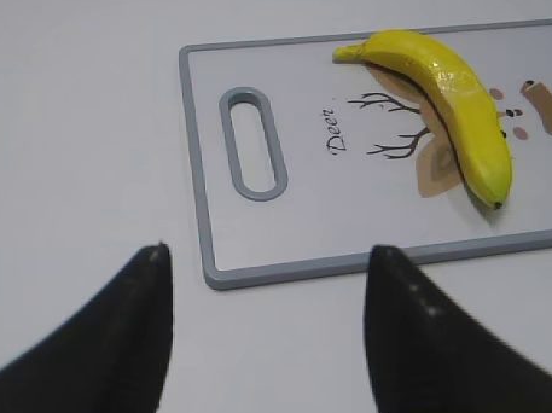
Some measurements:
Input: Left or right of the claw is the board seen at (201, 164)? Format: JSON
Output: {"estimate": "left"}
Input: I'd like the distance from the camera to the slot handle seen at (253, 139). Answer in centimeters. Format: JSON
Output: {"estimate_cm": 45.0}
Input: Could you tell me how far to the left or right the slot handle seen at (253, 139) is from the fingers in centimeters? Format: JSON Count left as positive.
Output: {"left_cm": 0.8}
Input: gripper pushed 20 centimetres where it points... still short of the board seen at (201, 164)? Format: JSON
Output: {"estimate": true}
